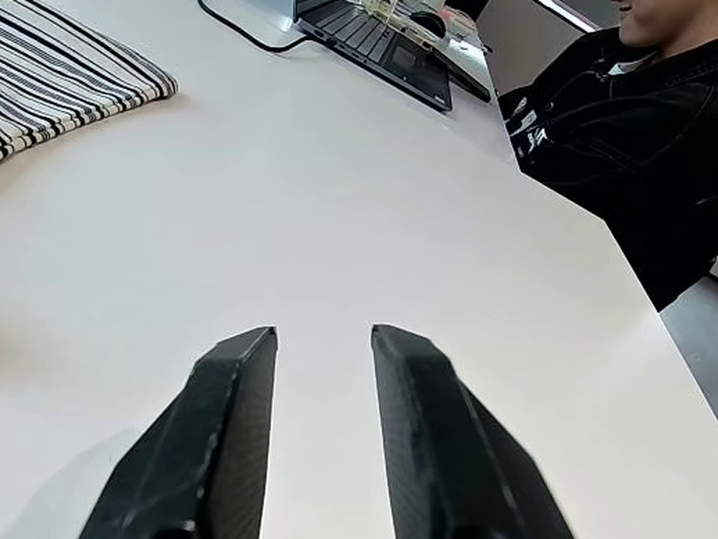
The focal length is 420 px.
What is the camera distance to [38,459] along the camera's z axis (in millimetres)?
120

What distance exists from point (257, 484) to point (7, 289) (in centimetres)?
14.6

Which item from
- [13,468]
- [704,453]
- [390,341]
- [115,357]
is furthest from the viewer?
[704,453]

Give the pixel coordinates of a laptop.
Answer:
(374,29)

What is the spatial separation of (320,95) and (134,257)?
0.306m

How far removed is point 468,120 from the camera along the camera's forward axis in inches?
27.20

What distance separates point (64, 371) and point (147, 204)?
10.9 centimetres

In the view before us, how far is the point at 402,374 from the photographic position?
7.1cm

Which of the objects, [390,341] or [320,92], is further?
[320,92]

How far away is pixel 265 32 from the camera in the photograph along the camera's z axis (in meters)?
0.494

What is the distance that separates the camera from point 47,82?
25.6 cm

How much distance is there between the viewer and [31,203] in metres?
0.189

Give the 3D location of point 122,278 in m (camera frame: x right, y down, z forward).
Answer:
(-0.106, 0.004, 0.183)

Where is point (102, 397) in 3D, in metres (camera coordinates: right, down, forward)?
(-0.092, 0.046, 0.142)

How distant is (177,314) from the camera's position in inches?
7.23

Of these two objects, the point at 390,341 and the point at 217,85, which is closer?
the point at 390,341

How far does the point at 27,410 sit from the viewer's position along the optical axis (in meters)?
0.128

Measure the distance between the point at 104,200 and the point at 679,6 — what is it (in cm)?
96.8

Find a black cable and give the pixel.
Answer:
(200, 0)
